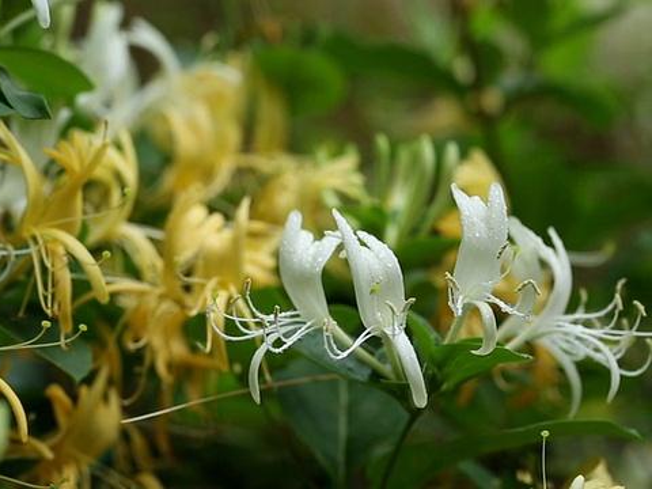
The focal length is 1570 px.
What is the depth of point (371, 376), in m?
0.317
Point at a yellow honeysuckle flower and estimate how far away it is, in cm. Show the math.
Location: (56, 218)
Edge pixels: (48, 152), (69, 332)
Size in the image = sqrt((69 - 48)**2 + (332 - 152)**2) = 181 px
Real size ~ 3.9 cm
Distance from the camera = focal length * real size / size in the image = 1570 * 3.9 / 181 = 33.8 cm
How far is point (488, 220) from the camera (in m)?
0.297
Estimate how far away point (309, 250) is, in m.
0.309
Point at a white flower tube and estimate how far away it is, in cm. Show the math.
Location: (382, 300)
Edge pixels: (337, 211), (424, 406)
Size in the image = sqrt((424 - 337)**2 + (406 - 211)**2) = 214 px
Real size ~ 4.0 cm
Distance from the camera = focal length * real size / size in the image = 1570 * 4.0 / 214 = 29.3 cm
